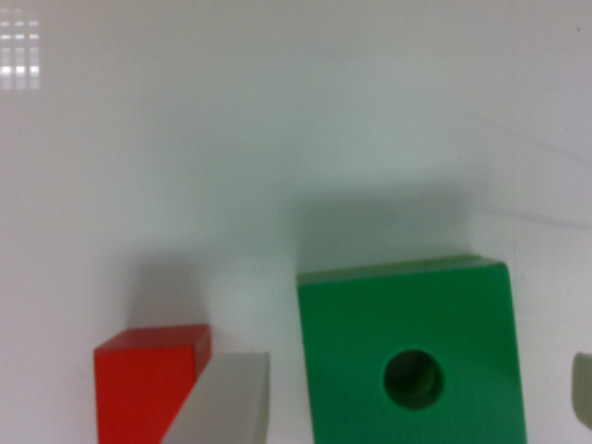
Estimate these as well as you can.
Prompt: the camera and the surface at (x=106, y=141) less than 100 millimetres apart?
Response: no

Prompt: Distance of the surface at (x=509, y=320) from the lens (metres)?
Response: The depth is 0.160 metres.

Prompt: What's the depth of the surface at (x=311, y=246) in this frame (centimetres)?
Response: Roughly 18.7 centimetres.

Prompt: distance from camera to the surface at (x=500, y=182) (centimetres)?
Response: Close to 18.7 centimetres.

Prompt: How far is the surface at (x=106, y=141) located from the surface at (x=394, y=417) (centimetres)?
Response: 12.3 centimetres or so.

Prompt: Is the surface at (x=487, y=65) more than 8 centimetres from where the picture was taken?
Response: yes

